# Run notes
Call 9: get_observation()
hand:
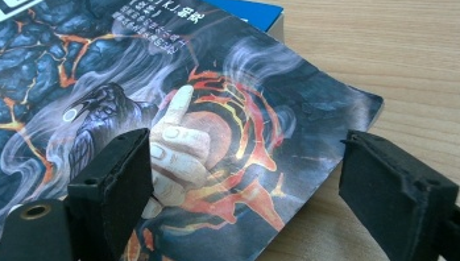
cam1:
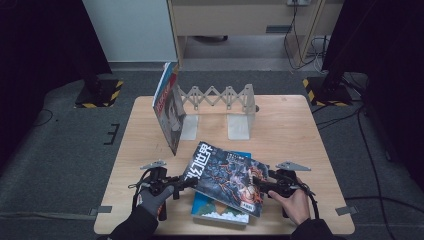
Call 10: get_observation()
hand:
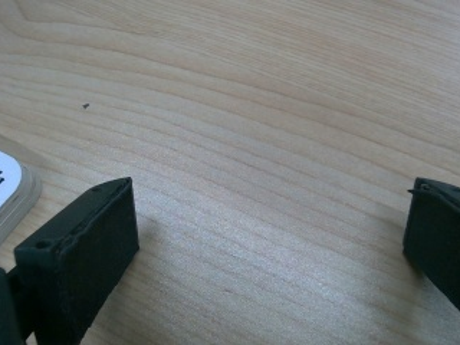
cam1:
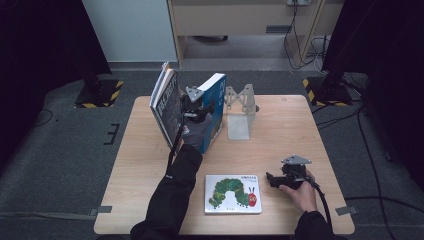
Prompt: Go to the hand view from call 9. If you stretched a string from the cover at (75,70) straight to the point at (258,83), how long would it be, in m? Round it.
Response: Approximately 0.09 meters

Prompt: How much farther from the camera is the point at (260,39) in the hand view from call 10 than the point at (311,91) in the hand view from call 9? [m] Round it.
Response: 0.04 meters

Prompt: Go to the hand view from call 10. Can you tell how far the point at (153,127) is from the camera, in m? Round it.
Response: Approximately 0.12 meters

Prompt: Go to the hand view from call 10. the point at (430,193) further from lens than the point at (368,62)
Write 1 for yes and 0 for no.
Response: 0

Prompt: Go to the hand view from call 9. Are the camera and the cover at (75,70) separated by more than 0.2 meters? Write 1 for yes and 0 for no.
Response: 0

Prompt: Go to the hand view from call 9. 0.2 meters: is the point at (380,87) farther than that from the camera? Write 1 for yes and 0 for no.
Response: 0

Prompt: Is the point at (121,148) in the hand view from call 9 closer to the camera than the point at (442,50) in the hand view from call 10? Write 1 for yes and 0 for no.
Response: 1

